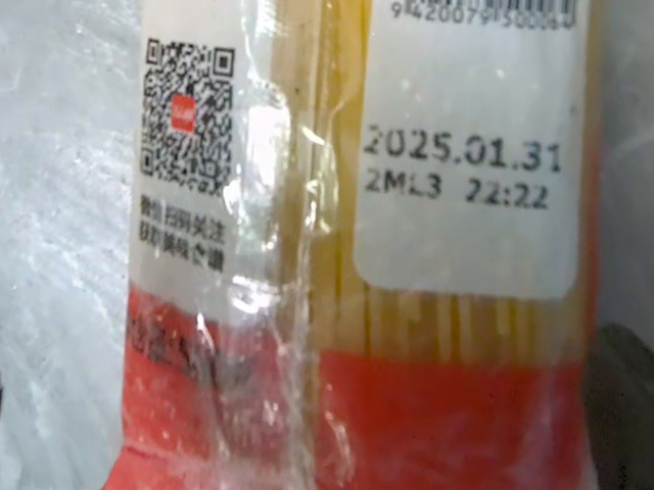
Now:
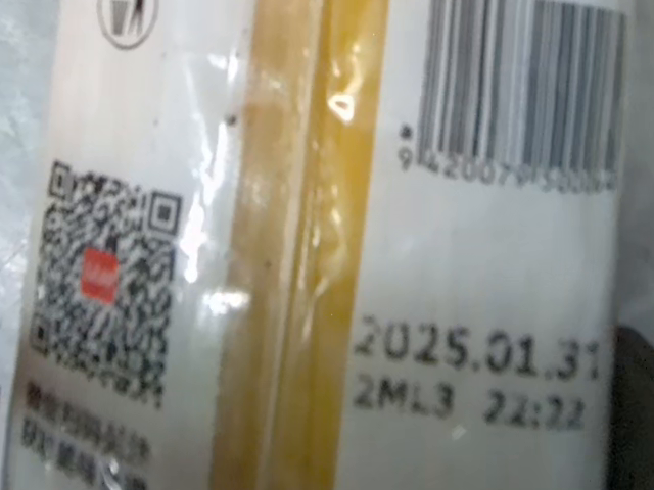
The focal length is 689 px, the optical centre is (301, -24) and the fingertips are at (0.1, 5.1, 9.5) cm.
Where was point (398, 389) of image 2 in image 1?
[398, 178]
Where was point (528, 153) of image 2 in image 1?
out of view
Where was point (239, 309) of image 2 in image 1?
[279, 123]
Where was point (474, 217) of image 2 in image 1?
[451, 50]
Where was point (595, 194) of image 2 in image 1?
[552, 30]
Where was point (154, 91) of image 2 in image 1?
out of view
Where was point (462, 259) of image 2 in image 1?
[443, 81]
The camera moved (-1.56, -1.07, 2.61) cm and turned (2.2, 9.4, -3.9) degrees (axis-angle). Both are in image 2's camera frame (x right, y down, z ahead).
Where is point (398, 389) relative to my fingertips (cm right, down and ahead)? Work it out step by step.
Match in image 1: (398, 178)
Lens distortion: small
Without the rotation = (398, 178) rotated by (-2.2, -9.4, 3.9) degrees = (270, 208)
Parallax in y = 208 − 389 = -181 px
Pixels from centre = 208 − (-24) = 232 px
Depth = (focal length × move down − pixels from centre × move ahead) ÷ parallax = (689 × (-1.07) − 232 × 2.61) ÷ (-181) = (-737.23 − 605.52) ÷ (-181) = -1342.75 ÷ (-181) = 7.4 cm
Right of the camera ≈ 1.0 cm
Down from the camera ≈ 4.2 cm
From the fingertips = (right, down, depth) − fingertips = (1.0, 4.2, 7.4) − (0.1, 5.1, 9.5) = (0.9, -0.9, -2.1) cm
Would closing now pinch that exact spot? maybe
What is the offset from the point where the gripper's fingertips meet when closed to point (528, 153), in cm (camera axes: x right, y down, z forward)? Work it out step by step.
Match in image 1: out of view, so can't triangulate
Depth ≈ 8.0 cm
Right of the camera ≈ 2.6 cm
Down from the camera ≈ 1.9 cm
From the fingertips = (right, down, depth) − fingertips = (2.6, 1.9, 8.0) − (0.1, 5.1, 9.5) = (2.5, -3.2, -1.5) cm
Would closing now pinch that exact spot? no
